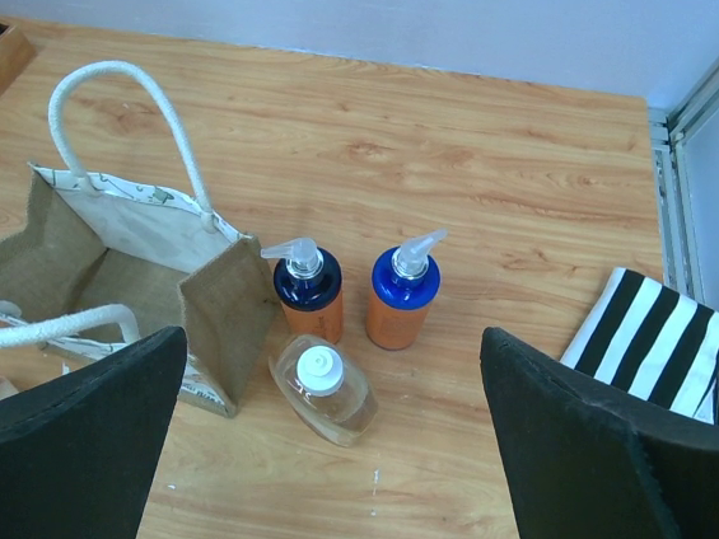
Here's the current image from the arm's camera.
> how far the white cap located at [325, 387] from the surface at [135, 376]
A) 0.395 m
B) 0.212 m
B
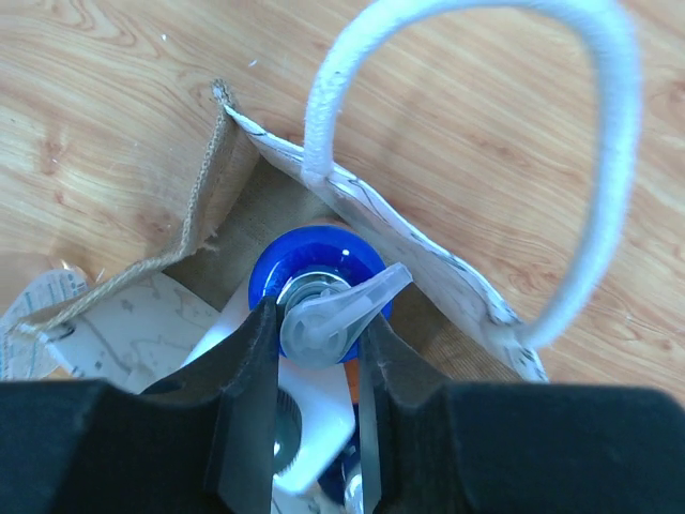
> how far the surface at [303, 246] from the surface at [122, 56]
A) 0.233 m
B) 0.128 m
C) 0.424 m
A
